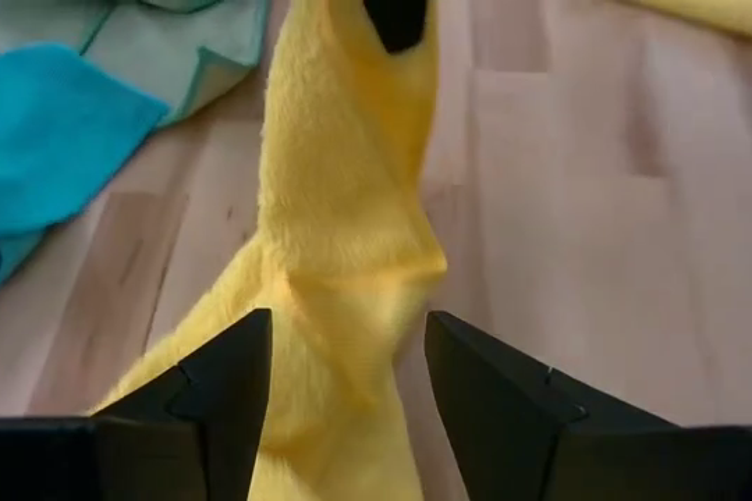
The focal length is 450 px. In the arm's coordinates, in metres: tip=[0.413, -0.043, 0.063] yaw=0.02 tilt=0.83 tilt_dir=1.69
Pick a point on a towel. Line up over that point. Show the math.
Towel: at (2, 139)
Going straight down, the gripper lands at: (364, 394)
Gap right in the image ≈ -0.190 m
Gap up in the image ≈ 0.134 m
Image right, in the arm's axes = (cos(yaw), sin(yaw)) = (cos(0.02), sin(0.02)) = (1.000, 0.020)
Image up, in the arm's axes = (-sin(yaw), cos(yaw)) = (-0.020, 1.000)
Move = gap right × image right + gap up × image up = -0.190 × (1.000, 0.020) + 0.134 × (-0.020, 1.000) = (-0.193, 0.130) m
Target = tip + move = (0.413, -0.043) + (-0.193, 0.130) = (0.220, 0.087) m
Distance to move = √((-0.193)² + 0.130²) = 0.233 m
Already lined up (within 0.02 m)? 0.233 ≥ 0.02, so no
